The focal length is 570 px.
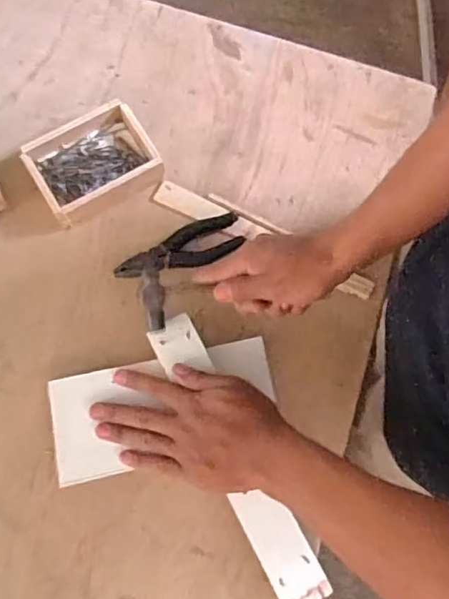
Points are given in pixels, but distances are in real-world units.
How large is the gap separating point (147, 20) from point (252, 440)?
0.535 m

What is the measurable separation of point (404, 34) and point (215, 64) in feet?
4.091

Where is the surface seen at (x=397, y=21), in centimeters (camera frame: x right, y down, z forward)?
(52.4, -84.5, 168.9)

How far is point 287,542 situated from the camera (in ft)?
1.766

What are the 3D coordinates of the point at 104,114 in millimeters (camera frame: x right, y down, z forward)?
(-136, -210, 642)

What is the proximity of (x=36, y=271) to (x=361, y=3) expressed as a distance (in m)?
1.506

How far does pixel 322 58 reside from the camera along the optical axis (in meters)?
0.704

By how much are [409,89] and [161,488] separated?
552 mm

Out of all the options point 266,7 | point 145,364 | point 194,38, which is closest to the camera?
point 145,364

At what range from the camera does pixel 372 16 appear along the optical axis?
5.564 ft

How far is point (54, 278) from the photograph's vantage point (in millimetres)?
632

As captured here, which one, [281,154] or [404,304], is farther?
[281,154]

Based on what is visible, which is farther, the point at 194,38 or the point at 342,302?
the point at 194,38

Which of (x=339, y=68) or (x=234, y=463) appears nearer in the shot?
(x=234, y=463)

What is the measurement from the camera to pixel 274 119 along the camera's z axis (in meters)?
0.685

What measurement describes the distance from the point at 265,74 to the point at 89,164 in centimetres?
24.8

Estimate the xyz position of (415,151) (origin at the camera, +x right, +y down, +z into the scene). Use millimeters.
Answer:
(161, -125, 474)

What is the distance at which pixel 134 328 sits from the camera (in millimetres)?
615

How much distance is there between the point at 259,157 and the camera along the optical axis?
0.670 m

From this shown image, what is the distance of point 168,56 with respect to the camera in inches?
27.75

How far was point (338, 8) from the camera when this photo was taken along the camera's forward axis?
1697 mm

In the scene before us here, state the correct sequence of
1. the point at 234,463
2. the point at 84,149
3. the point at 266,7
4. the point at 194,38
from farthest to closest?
the point at 266,7, the point at 194,38, the point at 84,149, the point at 234,463

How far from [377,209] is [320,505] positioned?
0.813 ft
